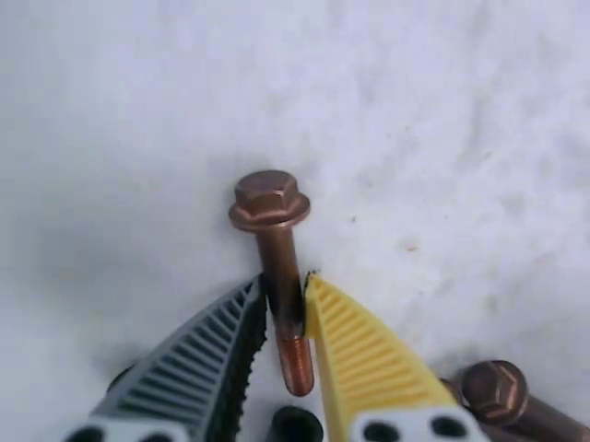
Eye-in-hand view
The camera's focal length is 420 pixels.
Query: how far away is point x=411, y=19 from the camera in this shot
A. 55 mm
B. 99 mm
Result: B
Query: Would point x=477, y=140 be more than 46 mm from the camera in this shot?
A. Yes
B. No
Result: A
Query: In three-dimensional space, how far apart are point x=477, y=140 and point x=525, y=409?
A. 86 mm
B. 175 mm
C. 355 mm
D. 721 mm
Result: A
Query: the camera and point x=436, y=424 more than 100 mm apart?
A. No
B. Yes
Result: A
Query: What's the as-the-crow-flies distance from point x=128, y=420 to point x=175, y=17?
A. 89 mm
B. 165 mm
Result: A
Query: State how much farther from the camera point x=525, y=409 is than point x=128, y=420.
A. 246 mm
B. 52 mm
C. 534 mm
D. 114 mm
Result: B
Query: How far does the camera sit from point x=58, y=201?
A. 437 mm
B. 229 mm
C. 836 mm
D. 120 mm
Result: D
